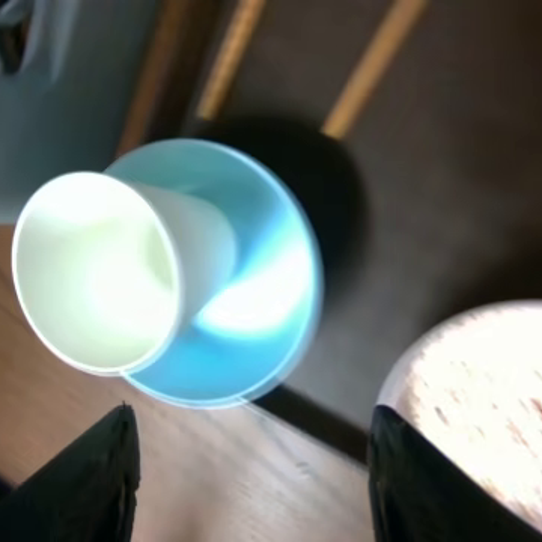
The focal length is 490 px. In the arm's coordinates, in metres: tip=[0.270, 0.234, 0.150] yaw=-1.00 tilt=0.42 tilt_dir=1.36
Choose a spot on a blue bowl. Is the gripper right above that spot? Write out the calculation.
Blue bowl: pixel (232, 354)
Spot straight below the gripper: (343, 298)
Gap right in the picture: about -0.054 m
Gap up in the picture: about -0.030 m
Picture right, in the arm's axes = (cos(yaw), sin(yaw)) = (cos(-1.00), sin(-1.00)) = (0.540, -0.841)
Picture up, in the arm's axes = (-sin(yaw), cos(yaw)) = (0.841, 0.540)
Move = gap right * picture right + gap up * picture up = -0.054 * (0.540, -0.841) + (-0.030) * (0.841, 0.540) = (-0.054, 0.029) m
Target = tip + move = (0.270, 0.234) + (-0.054, 0.029) = (0.216, 0.263) m
Distance to move = sqrt((-0.054)^2 + 0.029^2) = 0.061 m
Lined up (within 0.02 m)? 0.061 >= 0.02, so no
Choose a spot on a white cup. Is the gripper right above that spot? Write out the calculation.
White cup: pixel (92, 288)
Spot straight below the gripper: (343, 298)
Gap right in the picture: about -0.097 m
Gap up in the picture: about 0.010 m
Picture right, in the arm's axes = (cos(yaw), sin(yaw)) = (cos(-1.00), sin(-1.00)) = (0.540, -0.841)
Picture up, in the arm's axes = (-sin(yaw), cos(yaw)) = (0.841, 0.540)
Move = gap right * picture right + gap up * picture up = -0.097 * (0.540, -0.841) + 0.010 * (0.841, 0.540) = (-0.044, 0.087) m
Target = tip + move = (0.270, 0.234) + (-0.044, 0.087) = (0.226, 0.321) m
Distance to move = sqrt((-0.044)^2 + 0.087^2) = 0.097 m
Lined up (within 0.02 m)? 0.097 >= 0.02, so no
